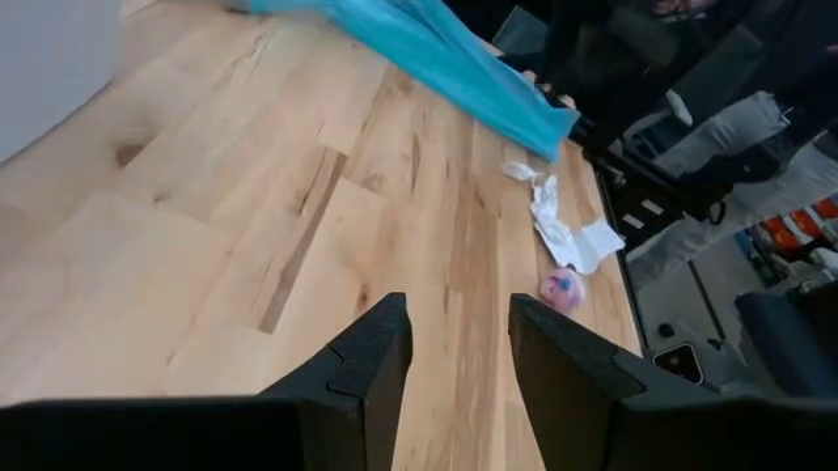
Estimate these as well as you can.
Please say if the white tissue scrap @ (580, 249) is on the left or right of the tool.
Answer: Right
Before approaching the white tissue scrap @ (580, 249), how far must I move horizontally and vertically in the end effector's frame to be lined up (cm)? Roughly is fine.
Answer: Right by 17 cm, down by 12 cm
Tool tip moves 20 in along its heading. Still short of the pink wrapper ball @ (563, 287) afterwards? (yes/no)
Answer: No
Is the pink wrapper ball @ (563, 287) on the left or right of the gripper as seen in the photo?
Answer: Right
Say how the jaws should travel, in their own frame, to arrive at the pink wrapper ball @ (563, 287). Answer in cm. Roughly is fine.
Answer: Right by 12 cm, down by 13 cm, forward by 27 cm
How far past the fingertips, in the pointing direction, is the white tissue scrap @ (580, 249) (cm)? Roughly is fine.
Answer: 36 cm
